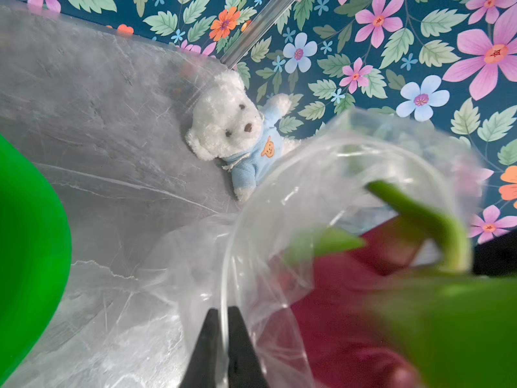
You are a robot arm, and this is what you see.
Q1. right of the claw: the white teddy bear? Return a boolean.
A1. true

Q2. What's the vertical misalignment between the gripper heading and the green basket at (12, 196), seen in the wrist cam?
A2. up by 1.3 in

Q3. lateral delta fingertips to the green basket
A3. left by 4.7 in

